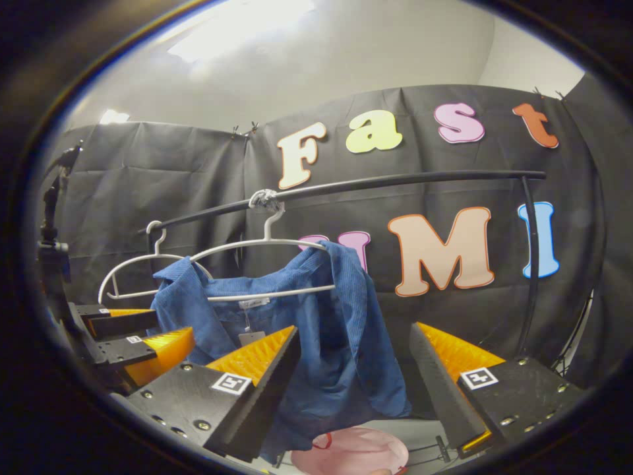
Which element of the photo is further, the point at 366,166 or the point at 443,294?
the point at 366,166

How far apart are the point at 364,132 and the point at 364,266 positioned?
0.629m

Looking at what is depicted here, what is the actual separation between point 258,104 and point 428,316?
1.554 meters

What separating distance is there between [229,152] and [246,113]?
34.7 cm

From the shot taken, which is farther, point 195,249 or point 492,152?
point 195,249

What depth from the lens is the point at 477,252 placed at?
1.706 ft

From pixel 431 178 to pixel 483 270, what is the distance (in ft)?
1.581

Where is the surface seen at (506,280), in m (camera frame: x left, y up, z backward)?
(-0.609, -0.161, -0.459)

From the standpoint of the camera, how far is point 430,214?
0.608 m

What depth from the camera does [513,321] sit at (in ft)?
1.381

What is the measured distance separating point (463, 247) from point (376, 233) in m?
0.305

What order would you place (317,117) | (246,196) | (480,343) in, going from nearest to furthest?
(480,343) → (317,117) → (246,196)

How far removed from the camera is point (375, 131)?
743 millimetres

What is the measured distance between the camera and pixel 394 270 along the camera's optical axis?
0.663 metres

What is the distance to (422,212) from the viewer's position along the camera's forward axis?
623mm

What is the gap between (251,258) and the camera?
1013 mm

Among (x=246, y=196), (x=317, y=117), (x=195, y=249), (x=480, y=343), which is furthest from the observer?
(x=246, y=196)

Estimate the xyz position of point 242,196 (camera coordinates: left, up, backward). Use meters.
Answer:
(0.398, 0.246, -1.053)

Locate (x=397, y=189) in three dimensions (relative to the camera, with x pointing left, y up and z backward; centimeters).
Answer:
(-27.6, 19.5, -67.3)

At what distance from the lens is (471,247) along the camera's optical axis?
0.532 meters

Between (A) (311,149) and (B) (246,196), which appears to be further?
(B) (246,196)

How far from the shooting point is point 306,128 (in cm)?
92.0

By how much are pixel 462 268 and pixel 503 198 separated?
314mm
